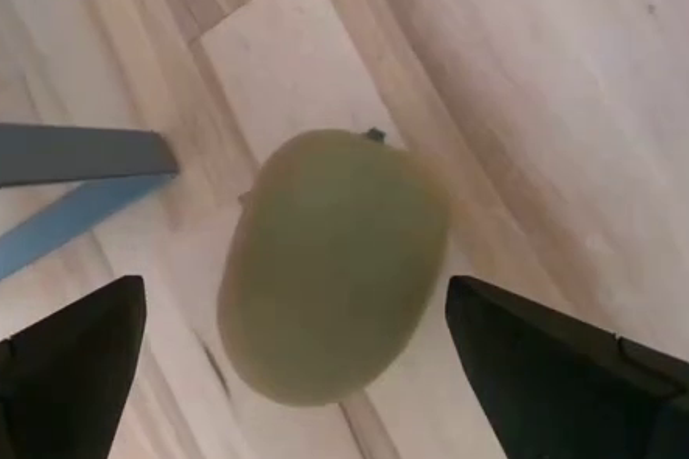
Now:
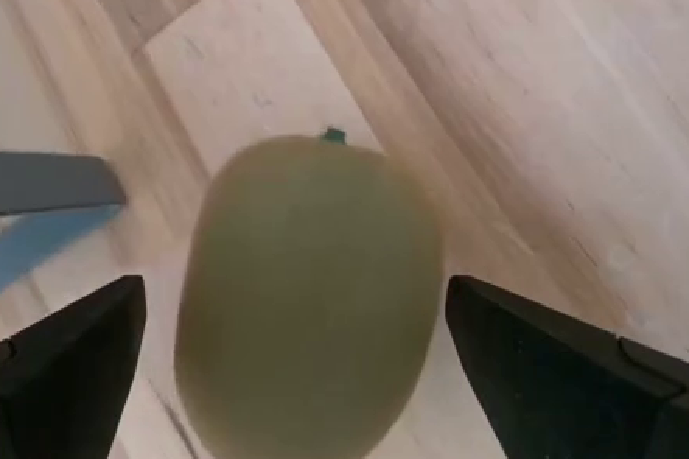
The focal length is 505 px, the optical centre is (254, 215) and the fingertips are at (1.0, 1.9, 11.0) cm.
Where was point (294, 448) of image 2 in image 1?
[311, 374]
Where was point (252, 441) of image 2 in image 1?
[279, 367]
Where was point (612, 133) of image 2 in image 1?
[597, 135]
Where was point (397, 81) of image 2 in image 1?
[417, 82]
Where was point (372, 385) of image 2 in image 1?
[373, 331]
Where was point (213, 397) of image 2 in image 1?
[248, 340]
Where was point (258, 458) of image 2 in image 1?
[281, 384]
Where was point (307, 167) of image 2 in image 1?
[347, 162]
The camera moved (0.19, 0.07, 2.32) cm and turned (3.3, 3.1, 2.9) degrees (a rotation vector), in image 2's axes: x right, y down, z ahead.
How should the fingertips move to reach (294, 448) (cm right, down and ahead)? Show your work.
In image 1: (311, 374)
Lens distortion: small
With the camera's turn undone = (311, 374) rotated by (-3.3, -3.1, -2.9) degrees = (293, 403)
Disparity in y = 403 - 448 = -45 px
Pixels from centre = 403 - 215 = 188 px
Depth = (focal length * move down - pixels from centre * move ahead) / disparity = (505 * 0.07 - 188 * 2.32) / (-45) = (35.35 - 436.16) / (-45) = -400.81 / (-45) = 8.9 cm
Right of the camera = (x - centre x) * depth / focal length = (294 - 254) * 8.9 / 505 = 0.7 cm
Down from the camera = (y - centre y) * depth / focal length = (448 - 215) * 8.9 / 505 = 4.1 cm
Offset = (right, down, depth) - fingertips = (0.7, 4.1, 8.9) - (1.0, 1.9, 11.0) = (-0.3, 2.2, -2.1) cm
Between the fingers? maybe
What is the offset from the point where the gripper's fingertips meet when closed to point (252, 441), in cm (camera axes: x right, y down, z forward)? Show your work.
In image 1: (279, 367)
Lens distortion: small
With the camera's turn undone = (279, 367) rotated by (-3.3, -3.1, -2.9) degrees = (260, 398)
Disparity in y = 398 - 441 = -43 px
Pixels from centre = 398 - 215 = 183 px
Depth = (focal length * move down - pixels from centre * move ahead) / disparity = (505 * 0.07 - 183 * 2.32) / (-43) = (35.35 - 424.56) / (-43) = -389.21 / (-43) = 9.1 cm
Right of the camera = (x - centre x) * depth / focal length = (252 - 254) * 9.1 / 505 = 0.0 cm
Down from the camera = (y - centre y) * depth / focal length = (441 - 215) * 9.1 / 505 = 4.1 cm
Offset = (right, down, depth) - fingertips = (0.0, 4.1, 9.1) - (1.0, 1.9, 11.0) = (-1.0, 2.2, -1.9) cm
Between the fingers? maybe
